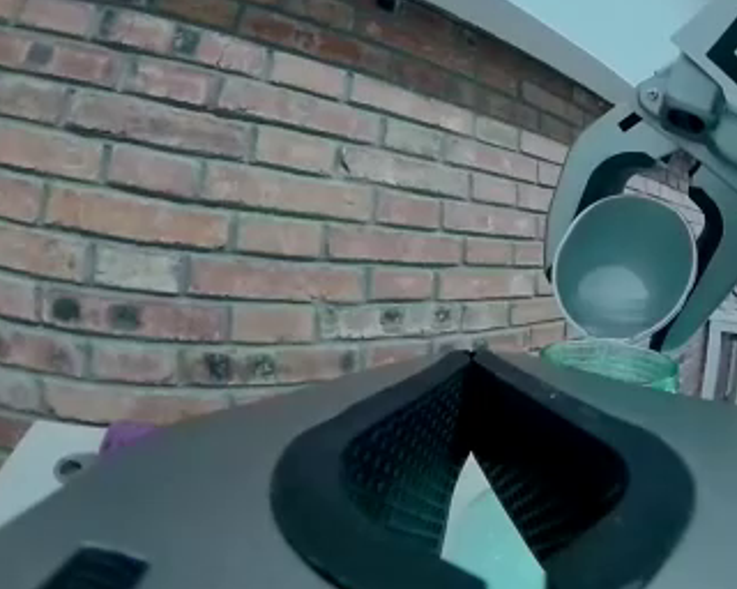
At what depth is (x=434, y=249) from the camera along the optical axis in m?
0.572

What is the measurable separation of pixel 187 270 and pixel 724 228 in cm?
51.9

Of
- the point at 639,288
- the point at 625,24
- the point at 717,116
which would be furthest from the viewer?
the point at 625,24

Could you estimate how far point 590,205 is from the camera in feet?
0.503

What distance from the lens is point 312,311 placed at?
1.696ft

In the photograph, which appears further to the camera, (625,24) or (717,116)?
(625,24)

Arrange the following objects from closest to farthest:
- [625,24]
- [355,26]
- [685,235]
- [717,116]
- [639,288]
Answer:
[717,116], [685,235], [639,288], [355,26], [625,24]

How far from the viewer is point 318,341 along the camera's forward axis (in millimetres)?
529

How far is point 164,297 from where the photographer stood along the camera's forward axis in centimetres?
44.5

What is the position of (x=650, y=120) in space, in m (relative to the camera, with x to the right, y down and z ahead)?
(0.134, -0.077, 0.117)

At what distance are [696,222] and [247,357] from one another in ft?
5.389

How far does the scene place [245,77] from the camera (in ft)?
1.371

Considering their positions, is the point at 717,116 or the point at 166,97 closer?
the point at 717,116

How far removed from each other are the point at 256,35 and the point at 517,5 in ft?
1.338

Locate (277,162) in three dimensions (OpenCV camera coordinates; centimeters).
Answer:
(-12.9, -17.2, 46.0)

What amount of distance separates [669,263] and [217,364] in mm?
502

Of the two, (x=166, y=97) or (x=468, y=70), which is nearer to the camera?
(x=166, y=97)

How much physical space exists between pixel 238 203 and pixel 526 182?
529 millimetres

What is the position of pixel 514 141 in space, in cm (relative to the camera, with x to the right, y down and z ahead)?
(28.4, -29.7, 60.0)

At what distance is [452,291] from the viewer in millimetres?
601

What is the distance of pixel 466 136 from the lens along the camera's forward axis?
55.7cm

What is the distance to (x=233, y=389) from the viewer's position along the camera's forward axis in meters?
0.497

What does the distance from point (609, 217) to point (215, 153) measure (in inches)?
17.82
